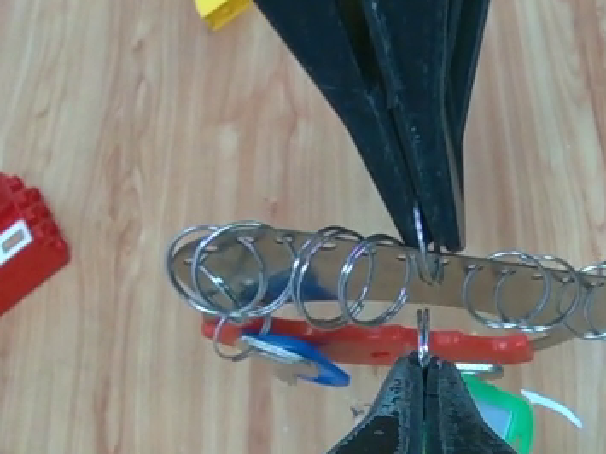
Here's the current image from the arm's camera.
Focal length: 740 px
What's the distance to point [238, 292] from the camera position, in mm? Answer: 173 millimetres
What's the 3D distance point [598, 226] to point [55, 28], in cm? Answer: 43.2 centimetres
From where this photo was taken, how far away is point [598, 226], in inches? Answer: 14.4 inches
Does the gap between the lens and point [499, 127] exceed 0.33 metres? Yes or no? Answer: Yes
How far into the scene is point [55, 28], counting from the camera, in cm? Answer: 60.1 centimetres
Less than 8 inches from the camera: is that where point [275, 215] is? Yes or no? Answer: No
